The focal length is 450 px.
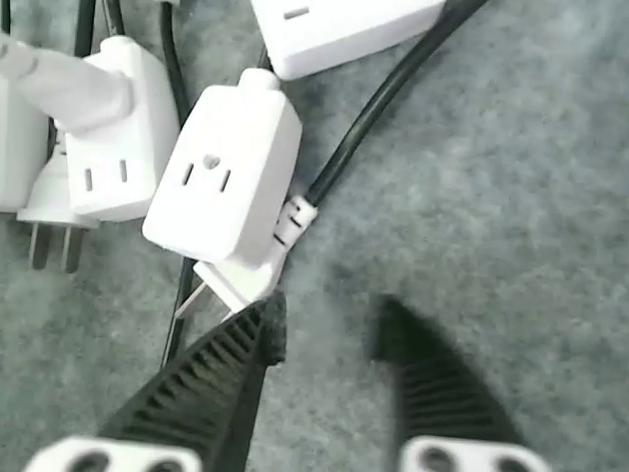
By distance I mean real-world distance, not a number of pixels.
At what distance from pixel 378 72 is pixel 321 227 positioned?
5.0 centimetres

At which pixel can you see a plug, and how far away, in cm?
(232, 286), 13.7 cm

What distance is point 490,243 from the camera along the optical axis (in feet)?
0.420

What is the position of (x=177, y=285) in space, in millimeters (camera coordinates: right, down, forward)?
(-45, 16, 149)

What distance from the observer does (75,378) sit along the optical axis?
0.157 m

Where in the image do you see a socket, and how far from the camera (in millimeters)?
(228,178), 119 millimeters

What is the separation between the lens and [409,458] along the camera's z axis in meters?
0.075

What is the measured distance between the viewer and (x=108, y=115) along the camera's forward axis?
12.8cm

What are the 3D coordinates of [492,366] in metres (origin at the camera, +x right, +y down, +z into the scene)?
(0.051, 0.037, 0.128)

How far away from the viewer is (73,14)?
15.6cm

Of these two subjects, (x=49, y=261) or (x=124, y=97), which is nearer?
(x=124, y=97)

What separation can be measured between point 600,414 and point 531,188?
0.211ft

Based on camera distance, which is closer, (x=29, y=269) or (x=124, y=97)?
(x=124, y=97)

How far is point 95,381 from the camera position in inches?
6.10

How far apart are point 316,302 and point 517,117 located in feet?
0.261

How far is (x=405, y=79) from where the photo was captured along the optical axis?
0.419 feet

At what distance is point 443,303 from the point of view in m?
0.131

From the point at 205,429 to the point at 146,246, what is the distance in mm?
86
